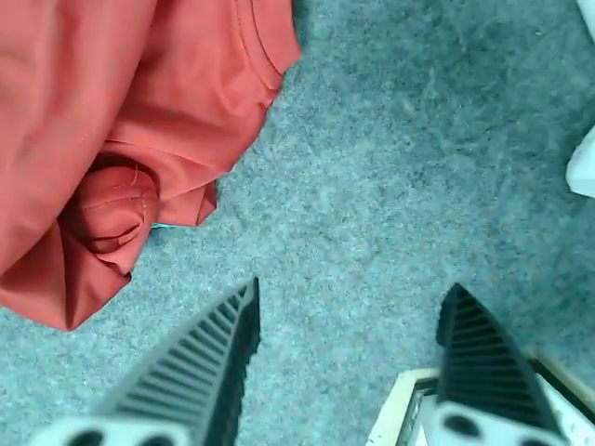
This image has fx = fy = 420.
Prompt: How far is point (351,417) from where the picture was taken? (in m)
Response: 0.247

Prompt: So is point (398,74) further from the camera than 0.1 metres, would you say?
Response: Yes

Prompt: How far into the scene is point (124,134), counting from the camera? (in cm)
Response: 15.8

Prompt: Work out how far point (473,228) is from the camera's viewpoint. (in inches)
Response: 8.2

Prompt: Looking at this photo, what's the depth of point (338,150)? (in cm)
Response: 20.1

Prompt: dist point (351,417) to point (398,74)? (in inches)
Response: 7.4

